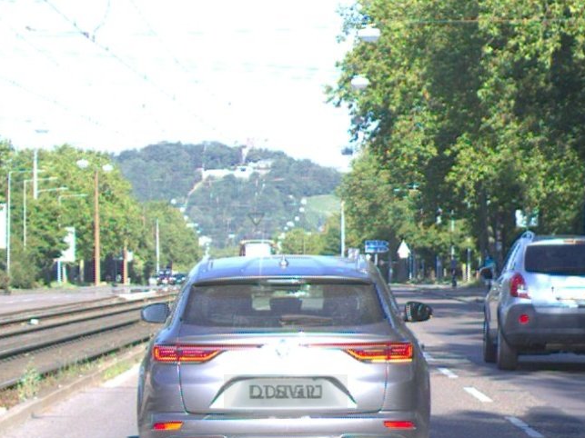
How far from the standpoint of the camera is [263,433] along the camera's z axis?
60.0ft

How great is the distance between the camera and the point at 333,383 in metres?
18.3

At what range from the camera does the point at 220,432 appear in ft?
59.9

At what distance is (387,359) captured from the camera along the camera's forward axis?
1845cm

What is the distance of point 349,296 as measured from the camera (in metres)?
18.5

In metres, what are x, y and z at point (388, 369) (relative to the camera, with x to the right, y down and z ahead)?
(0.57, 0.88, 18.32)

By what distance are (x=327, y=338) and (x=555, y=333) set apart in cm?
1957

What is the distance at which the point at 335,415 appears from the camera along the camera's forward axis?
718 inches

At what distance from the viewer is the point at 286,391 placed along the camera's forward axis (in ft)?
60.7

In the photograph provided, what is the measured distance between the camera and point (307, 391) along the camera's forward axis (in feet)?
60.7

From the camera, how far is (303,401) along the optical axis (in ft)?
60.7

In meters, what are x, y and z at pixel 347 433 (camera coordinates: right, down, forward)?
(0.32, 1.25, 18.26)

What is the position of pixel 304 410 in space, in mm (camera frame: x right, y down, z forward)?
(70, 1120, 18330)
